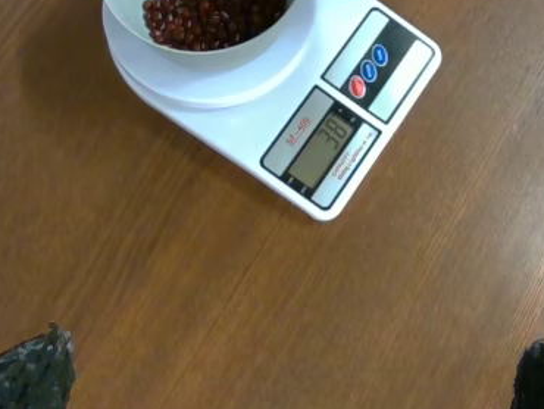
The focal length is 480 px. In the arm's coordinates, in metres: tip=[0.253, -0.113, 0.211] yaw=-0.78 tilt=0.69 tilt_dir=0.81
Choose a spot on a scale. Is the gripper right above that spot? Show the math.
Scale: pixel (338, 108)
Going straight down, the gripper lands at: (305, 326)
Gap right in the picture ≈ 0.021 m
Gap up in the picture ≈ 0.143 m
Picture right, in the arm's axes = (cos(yaw), sin(yaw)) = (cos(-0.78), sin(-0.78)) = (0.711, -0.703)
Picture up, in the arm's axes = (-sin(yaw), cos(yaw)) = (0.703, 0.711)
Move = gap right × picture right + gap up × picture up = 0.021 × (0.711, -0.703) + 0.143 × (0.703, 0.711) = (0.115, 0.087) m
New position = tip + move = (0.253, -0.113) + (0.115, 0.087) = (0.368, -0.026) m
Length of the move = √(0.115² + 0.087²) = 0.144 m
Lined up (within 0.02 m)? 0.144 ≥ 0.02, so no
